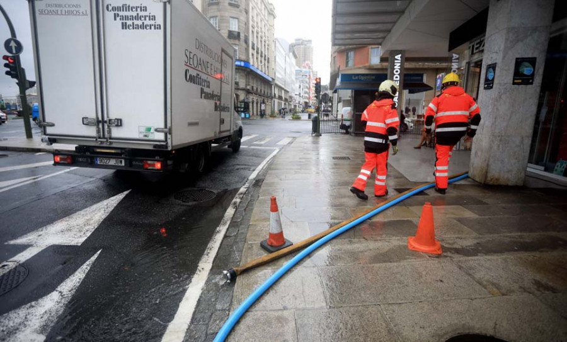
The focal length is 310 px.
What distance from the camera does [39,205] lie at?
5242mm

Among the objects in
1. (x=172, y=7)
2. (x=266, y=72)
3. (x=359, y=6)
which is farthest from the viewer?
(x=266, y=72)

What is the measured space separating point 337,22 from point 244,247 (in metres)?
10.0

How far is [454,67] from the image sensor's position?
11.7 m

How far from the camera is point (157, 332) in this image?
2.38m

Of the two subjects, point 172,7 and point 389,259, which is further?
point 172,7

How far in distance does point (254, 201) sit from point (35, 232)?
321cm

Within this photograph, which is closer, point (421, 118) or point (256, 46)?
point (421, 118)

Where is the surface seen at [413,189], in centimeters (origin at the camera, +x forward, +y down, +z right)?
(599, 35, 248)

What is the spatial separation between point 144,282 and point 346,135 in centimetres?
1796

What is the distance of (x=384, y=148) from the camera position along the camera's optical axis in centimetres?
536

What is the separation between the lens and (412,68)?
33312 millimetres

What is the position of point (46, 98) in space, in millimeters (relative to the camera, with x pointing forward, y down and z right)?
(5555, -1279, -4188)

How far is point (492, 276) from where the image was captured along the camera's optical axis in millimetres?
2967

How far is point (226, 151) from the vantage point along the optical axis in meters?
12.4

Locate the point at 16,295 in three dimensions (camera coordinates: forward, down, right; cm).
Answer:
(281, 111, -238)

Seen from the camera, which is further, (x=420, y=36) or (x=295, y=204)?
(x=420, y=36)

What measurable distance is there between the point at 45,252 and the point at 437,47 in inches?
571

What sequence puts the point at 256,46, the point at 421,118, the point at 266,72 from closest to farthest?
1. the point at 421,118
2. the point at 256,46
3. the point at 266,72

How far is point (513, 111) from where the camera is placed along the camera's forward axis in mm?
6023

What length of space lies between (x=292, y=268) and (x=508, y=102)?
5.59m

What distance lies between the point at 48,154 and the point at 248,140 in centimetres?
853

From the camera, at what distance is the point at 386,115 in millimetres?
5289
